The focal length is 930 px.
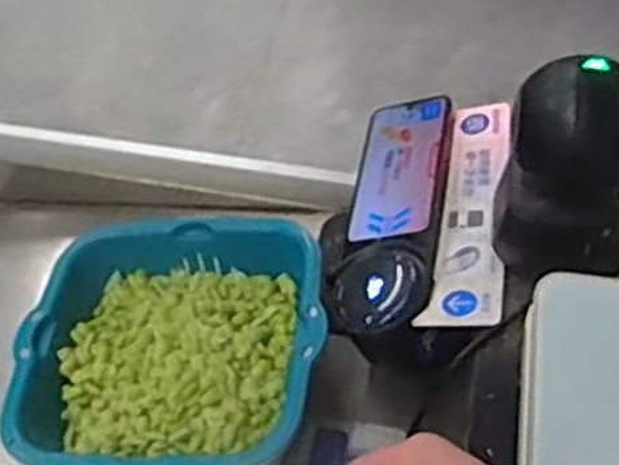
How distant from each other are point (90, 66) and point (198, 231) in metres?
1.678

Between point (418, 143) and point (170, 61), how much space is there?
1.675 m

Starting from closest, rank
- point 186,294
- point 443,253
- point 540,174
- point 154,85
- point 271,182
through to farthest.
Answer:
point 540,174
point 443,253
point 186,294
point 271,182
point 154,85

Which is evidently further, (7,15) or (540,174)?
(7,15)

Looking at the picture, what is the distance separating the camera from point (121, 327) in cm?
77.9

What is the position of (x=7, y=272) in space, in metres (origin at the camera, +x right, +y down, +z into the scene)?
(-0.300, 0.039, 0.935)

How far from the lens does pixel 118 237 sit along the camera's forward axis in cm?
79.3

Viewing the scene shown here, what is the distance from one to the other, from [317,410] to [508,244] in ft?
0.671

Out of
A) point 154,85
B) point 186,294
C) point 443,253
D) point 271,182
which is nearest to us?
point 443,253

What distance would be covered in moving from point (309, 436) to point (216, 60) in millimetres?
1736

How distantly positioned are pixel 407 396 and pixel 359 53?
1.670 m

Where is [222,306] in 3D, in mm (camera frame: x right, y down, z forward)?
(-72, 61, 767)

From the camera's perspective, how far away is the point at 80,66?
236.0 centimetres

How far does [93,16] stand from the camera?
8.153 ft

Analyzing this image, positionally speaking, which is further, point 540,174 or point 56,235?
point 56,235

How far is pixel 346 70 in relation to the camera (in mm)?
2297

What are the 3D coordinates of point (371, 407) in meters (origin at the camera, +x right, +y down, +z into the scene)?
(0.050, 0.140, 0.747)

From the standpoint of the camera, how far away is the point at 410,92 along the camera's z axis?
7.397 ft

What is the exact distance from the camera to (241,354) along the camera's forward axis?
72.8 centimetres

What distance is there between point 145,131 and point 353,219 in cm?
151.5

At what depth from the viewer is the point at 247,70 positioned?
7.607 feet

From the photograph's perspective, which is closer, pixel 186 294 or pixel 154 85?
pixel 186 294

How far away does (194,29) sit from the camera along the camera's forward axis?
243.4 cm
